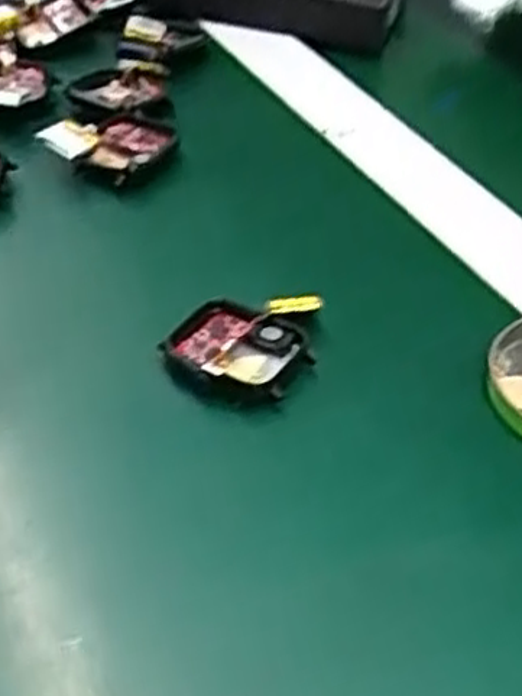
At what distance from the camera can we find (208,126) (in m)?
0.461

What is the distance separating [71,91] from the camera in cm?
45.9

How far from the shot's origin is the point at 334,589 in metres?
0.271

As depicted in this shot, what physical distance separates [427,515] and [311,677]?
64mm

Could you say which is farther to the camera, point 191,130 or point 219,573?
point 191,130

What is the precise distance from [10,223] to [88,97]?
0.089 m

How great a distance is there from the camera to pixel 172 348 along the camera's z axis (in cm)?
32.8

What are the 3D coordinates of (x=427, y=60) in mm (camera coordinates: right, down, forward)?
(201, -346, 1222)

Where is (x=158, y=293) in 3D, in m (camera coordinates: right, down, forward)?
(-0.040, -0.021, 0.379)

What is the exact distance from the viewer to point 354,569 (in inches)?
10.76

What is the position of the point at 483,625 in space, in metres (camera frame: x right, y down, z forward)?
(0.060, 0.075, 0.255)

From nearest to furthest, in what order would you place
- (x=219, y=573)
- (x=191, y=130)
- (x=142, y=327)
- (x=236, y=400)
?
1. (x=219, y=573)
2. (x=236, y=400)
3. (x=142, y=327)
4. (x=191, y=130)

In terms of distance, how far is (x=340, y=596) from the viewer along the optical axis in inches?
10.55

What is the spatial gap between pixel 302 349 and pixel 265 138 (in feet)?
0.542

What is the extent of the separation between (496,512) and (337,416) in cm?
6.0

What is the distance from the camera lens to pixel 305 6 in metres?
0.545

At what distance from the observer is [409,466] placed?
12.02 inches

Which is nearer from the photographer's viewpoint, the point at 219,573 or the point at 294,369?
the point at 219,573

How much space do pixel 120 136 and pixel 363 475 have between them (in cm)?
20.6

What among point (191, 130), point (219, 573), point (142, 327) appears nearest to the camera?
point (219, 573)

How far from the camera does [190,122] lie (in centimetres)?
45.6

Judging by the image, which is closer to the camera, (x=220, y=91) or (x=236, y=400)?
(x=236, y=400)

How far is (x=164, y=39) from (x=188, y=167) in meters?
0.100
